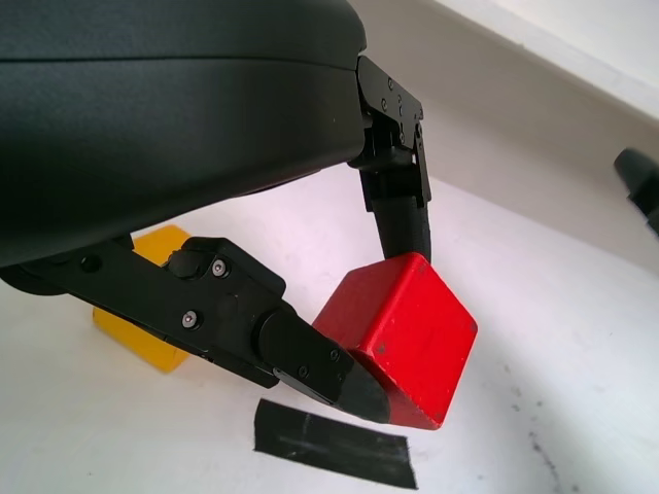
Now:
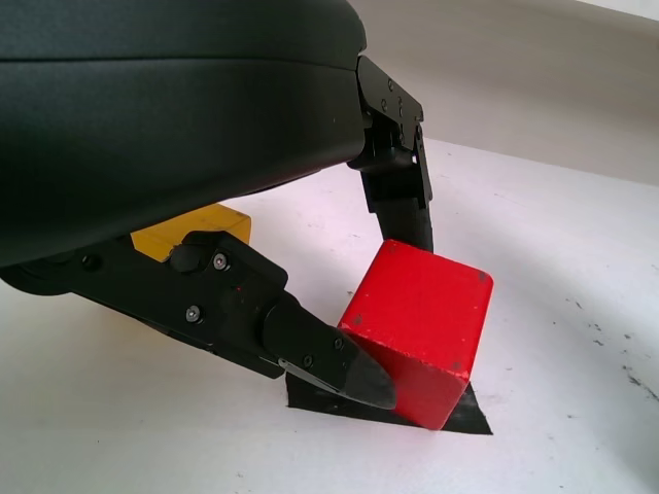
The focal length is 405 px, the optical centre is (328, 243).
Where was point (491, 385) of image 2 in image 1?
[423, 442]
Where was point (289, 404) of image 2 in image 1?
[255, 448]
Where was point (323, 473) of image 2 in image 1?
out of view
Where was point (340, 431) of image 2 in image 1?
[295, 477]
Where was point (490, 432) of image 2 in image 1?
[416, 487]
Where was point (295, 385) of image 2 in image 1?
[263, 428]
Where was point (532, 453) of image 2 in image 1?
out of view
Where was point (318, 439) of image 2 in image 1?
[276, 484]
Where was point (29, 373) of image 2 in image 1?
[26, 396]
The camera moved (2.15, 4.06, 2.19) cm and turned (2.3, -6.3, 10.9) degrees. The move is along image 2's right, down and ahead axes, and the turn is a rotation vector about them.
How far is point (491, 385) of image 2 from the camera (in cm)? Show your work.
In image 1: (423, 442)
Lens distortion: small
With the camera's turn undone = (423, 442) rotated by (-2.3, 6.3, -10.9) degrees = (514, 443)
Disparity in y = 443 - 385 = 58 px
Pixels from centre = 443 - 243 = 200 px
Depth = (focal length · move down - pixels from centre · move ahead) / disparity = (405 · 4.06 - 200 · 2.19) / 58 = (1644.3 - 438) / 58 = 1206.3 / 58 = 20.8 cm
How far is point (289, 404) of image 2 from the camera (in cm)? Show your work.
In image 1: (255, 448)
Lens distortion: small
With the camera's turn undone = (255, 448) rotated by (-2.3, 6.3, -10.9) degrees = (341, 473)
Disparity in y = 473 - 404 = 69 px
Pixels from centre = 473 - 243 = 230 px
Depth = (focal length · move down - pixels from centre · move ahead) / disparity = (405 · 4.06 - 230 · 2.19) / 69 = (1644.3 - 503.7) / 69 = 1140.6 / 69 = 16.5 cm
